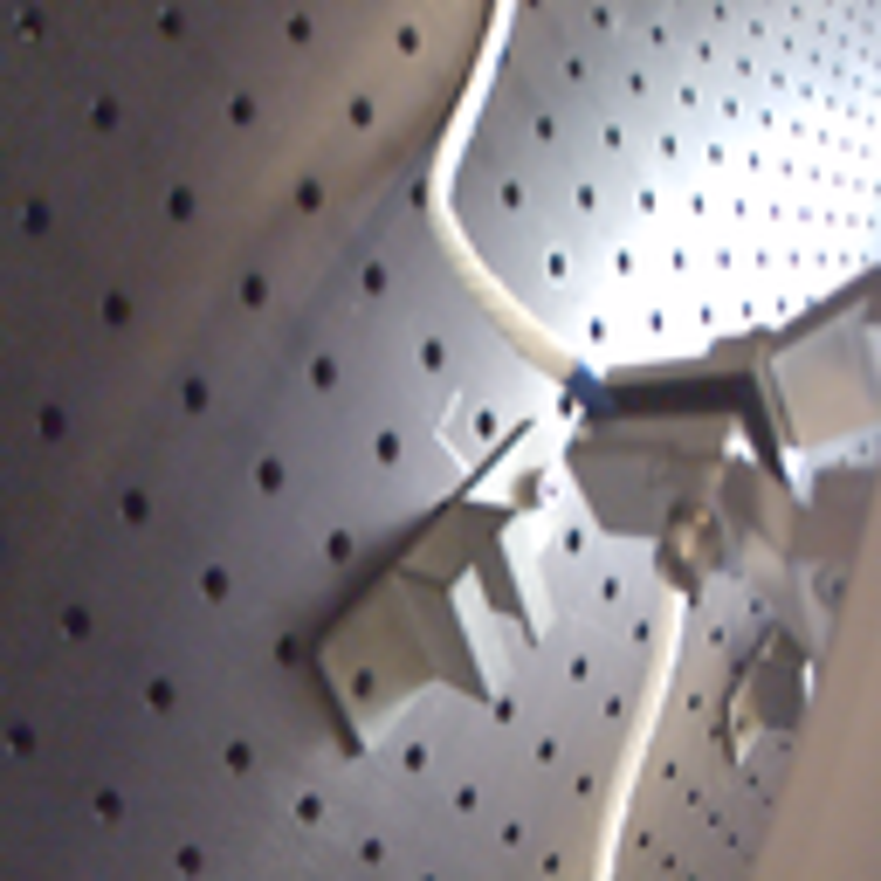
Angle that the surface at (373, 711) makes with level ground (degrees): 2 degrees
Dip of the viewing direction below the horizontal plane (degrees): 54 degrees
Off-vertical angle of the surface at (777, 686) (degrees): 1 degree
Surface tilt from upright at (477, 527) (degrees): 1 degree
